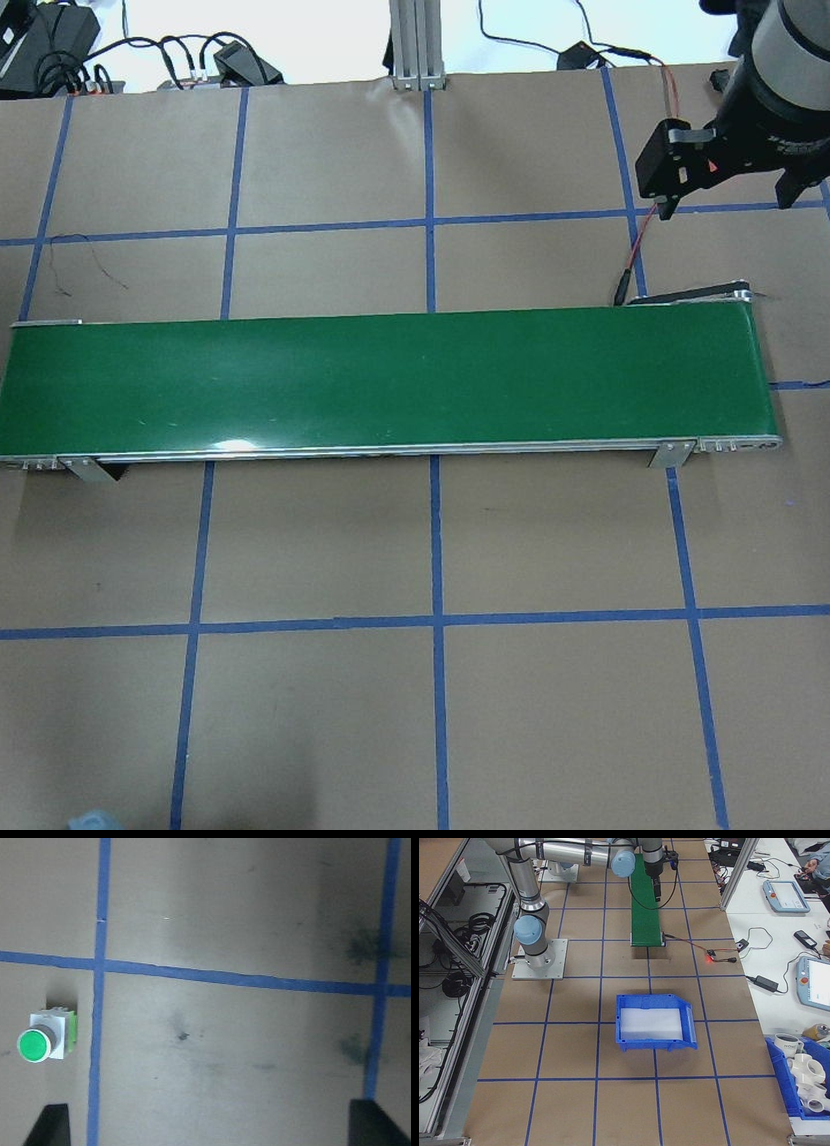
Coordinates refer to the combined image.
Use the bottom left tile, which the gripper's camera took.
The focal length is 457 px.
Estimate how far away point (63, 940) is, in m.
0.41
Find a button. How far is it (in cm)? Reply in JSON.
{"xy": [46, 1039], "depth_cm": 35.6}
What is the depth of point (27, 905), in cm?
41.2
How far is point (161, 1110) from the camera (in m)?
0.42
